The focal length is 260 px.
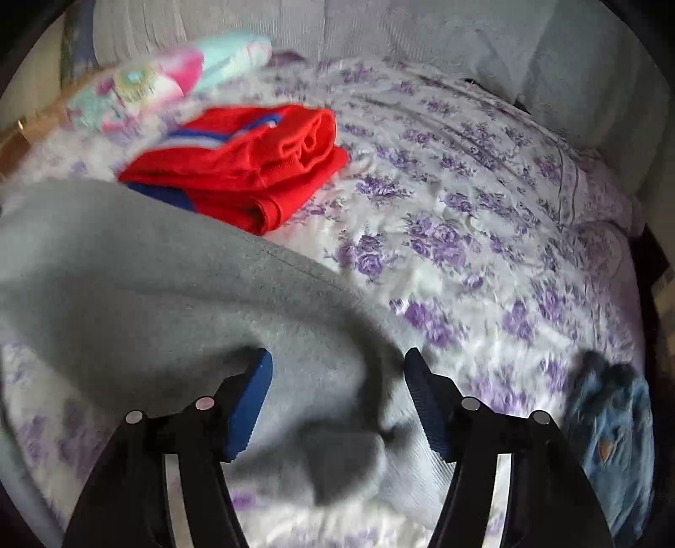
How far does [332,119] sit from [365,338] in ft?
0.765

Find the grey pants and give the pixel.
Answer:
(148,287)

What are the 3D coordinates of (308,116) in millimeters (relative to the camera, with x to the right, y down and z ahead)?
(-30, -170, 222)

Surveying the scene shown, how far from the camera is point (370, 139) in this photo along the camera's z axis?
0.998ft

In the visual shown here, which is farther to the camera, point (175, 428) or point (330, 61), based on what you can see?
point (330, 61)

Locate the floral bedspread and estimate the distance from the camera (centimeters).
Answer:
(464, 219), 24.9 centimeters

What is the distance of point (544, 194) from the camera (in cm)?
33.3

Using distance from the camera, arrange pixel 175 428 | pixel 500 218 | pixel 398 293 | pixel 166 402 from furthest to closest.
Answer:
1. pixel 500 218
2. pixel 398 293
3. pixel 166 402
4. pixel 175 428

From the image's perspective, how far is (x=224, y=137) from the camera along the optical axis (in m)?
0.209

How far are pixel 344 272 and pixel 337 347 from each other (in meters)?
0.062

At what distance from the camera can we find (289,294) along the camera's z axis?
0.446ft

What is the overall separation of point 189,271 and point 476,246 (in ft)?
0.805

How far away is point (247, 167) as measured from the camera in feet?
0.629

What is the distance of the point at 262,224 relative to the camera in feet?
0.618

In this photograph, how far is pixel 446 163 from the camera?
1.009 feet

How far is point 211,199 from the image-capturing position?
0.617 feet

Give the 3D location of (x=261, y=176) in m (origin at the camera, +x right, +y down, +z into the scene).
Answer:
(-0.062, -0.088, 0.192)

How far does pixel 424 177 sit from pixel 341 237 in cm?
15.6

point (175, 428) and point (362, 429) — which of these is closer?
point (175, 428)
